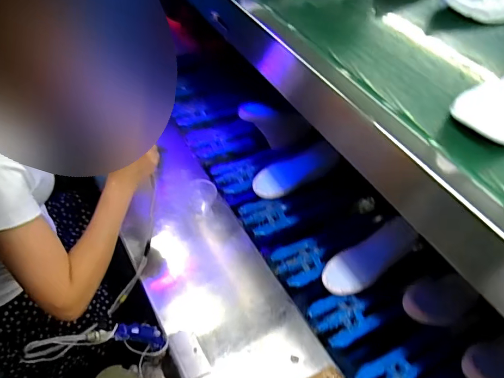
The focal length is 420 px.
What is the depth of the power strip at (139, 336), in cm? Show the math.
Edges: (116, 327), (165, 342)
Physical size ≈ 7.6 cm
Size in pixels = √((165 − 116)² + (342 − 327)²) = 51 px
Depth = focal length × physical size / size in pixels = 420 × 7.6 / 51 = 62.6 cm
